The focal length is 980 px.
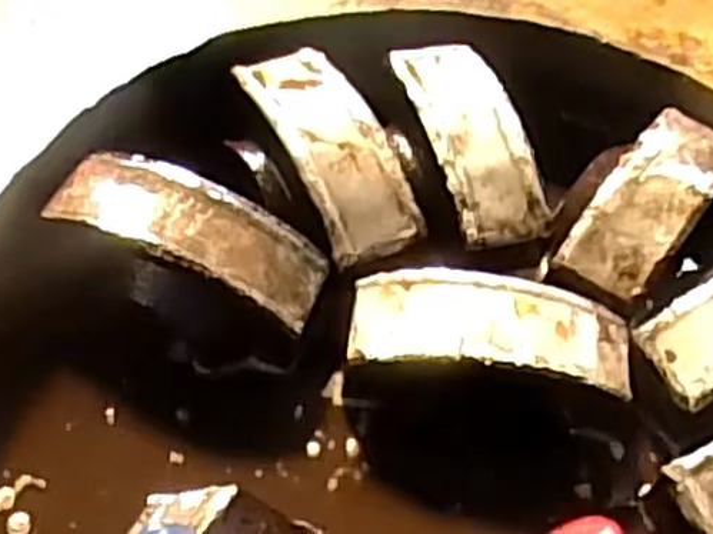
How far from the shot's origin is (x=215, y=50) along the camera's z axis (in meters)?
0.653

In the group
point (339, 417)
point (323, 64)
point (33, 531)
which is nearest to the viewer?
point (33, 531)

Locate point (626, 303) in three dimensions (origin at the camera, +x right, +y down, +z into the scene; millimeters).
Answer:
(165, 22, 604)

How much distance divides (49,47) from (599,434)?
36.72 inches

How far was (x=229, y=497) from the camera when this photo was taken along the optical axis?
19.97 inches

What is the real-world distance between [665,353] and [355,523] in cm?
20.7

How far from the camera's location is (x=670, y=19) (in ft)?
4.638

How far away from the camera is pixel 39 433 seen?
1.826 ft

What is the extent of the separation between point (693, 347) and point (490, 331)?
12.3 cm

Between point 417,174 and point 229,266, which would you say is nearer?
point 229,266

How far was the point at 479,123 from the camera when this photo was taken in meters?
0.645

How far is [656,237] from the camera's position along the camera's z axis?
613 millimetres

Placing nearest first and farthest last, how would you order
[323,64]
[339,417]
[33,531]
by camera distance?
[33,531]
[339,417]
[323,64]

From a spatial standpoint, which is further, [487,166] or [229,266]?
[487,166]

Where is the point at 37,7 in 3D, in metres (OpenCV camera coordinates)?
(-0.422, -0.344, 1.291)

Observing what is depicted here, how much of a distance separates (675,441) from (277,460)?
236 mm

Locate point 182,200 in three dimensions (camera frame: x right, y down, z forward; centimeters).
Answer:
(-10.2, -3.9, 57.2)

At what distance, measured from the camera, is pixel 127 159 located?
1.967ft

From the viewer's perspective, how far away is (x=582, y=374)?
0.559 m

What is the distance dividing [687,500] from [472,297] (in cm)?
16.0

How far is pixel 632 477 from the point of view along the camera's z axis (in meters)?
0.583

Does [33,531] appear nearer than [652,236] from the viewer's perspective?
Yes

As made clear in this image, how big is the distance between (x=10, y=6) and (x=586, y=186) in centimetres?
93.4
